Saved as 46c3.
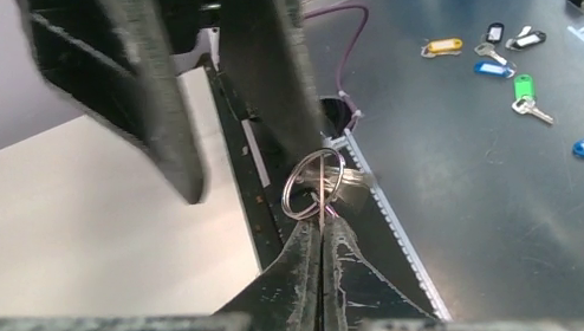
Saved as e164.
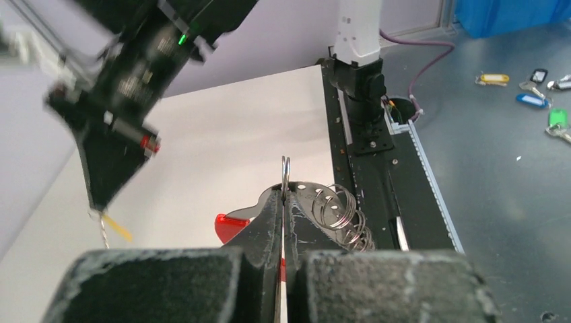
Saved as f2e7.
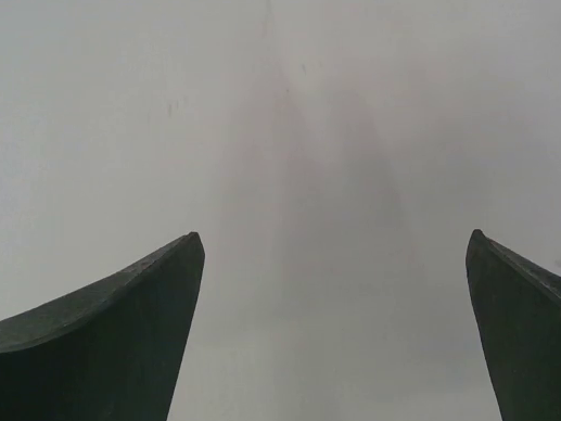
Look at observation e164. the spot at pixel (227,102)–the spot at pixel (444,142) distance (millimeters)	521
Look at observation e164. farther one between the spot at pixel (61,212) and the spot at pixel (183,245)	spot at pixel (61,212)
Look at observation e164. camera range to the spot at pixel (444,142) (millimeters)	511
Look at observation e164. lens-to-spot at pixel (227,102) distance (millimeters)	765
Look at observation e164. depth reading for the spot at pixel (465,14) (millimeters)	689
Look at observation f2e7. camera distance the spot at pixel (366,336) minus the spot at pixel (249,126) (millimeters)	-78
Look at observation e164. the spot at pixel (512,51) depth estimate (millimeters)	615
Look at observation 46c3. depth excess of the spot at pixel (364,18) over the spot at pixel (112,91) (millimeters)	646
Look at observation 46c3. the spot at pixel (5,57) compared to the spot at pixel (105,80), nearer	spot at pixel (105,80)
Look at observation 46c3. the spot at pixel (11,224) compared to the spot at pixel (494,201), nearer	spot at pixel (494,201)
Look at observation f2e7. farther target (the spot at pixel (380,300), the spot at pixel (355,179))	spot at pixel (355,179)
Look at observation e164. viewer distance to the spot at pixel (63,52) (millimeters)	799
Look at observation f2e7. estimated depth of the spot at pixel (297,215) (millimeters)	258
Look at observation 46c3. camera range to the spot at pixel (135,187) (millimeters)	720
